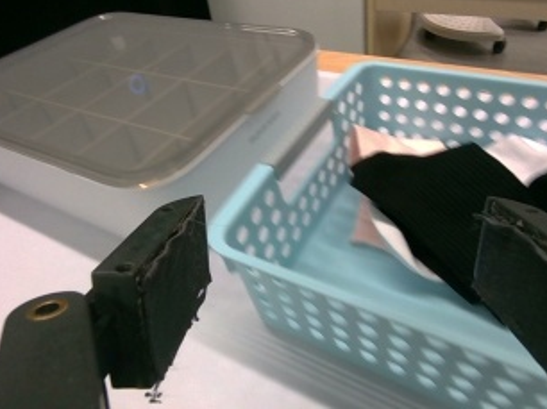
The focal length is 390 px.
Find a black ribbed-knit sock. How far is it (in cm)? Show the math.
Pixel: (428, 190)
Endpoints: (407, 243), (483, 152)
Apparent size = √((483 - 407)² + (243 - 152)²) = 119 px
Real size ≈ 7.6 cm
Depth = focal length × real size / apparent size = 390 × 7.6 / 119 = 24.9 cm
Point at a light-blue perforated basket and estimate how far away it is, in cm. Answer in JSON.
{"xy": [333, 292], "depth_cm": 16.3}
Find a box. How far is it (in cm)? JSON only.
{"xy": [124, 118], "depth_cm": 34.1}
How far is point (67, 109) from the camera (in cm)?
36.2
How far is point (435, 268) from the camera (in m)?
0.23
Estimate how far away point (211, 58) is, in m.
0.41
